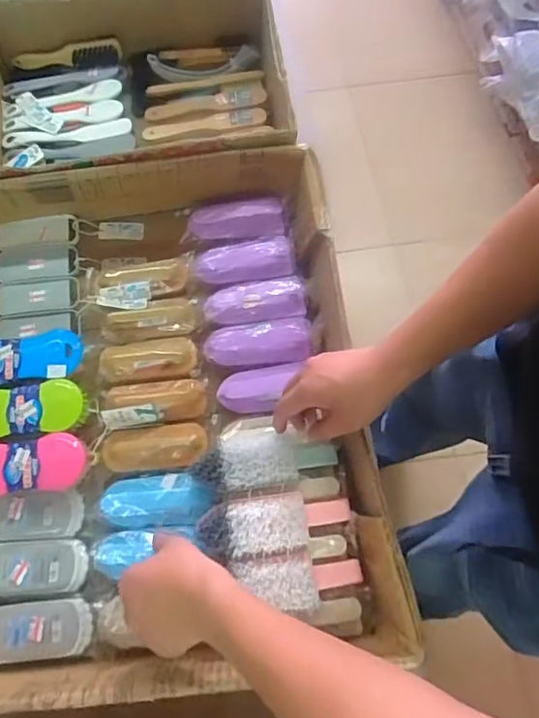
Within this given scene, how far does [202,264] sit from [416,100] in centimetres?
134.5

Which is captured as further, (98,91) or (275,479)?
(98,91)

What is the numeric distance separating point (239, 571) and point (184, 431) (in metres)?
0.166

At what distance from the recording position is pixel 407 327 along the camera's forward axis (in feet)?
1.760

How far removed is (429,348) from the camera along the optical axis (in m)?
0.532

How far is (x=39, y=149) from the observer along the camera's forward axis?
0.732 metres

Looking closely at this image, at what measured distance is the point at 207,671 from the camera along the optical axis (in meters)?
0.573

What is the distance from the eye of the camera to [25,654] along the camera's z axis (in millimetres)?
622

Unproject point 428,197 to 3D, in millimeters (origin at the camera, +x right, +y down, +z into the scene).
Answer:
(475, -508, 1666)

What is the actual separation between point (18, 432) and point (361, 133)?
1483 millimetres

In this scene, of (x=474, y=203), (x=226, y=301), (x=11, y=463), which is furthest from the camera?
(x=474, y=203)

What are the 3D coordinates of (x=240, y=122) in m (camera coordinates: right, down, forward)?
(-0.045, -0.369, 0.781)

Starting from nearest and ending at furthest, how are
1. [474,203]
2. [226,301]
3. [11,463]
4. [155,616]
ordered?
[155,616] → [11,463] → [226,301] → [474,203]

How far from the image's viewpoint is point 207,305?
2.337 ft

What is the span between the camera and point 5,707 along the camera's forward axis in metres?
0.531

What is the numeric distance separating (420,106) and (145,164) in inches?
53.56

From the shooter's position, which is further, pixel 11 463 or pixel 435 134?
pixel 435 134

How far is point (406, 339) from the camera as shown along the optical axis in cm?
53.7

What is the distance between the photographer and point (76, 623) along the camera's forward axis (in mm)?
634

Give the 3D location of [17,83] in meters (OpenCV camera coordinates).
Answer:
(-0.407, -0.447, 0.762)

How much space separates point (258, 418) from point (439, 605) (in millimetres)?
614

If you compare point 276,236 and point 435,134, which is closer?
point 276,236

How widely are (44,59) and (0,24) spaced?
0.084 meters
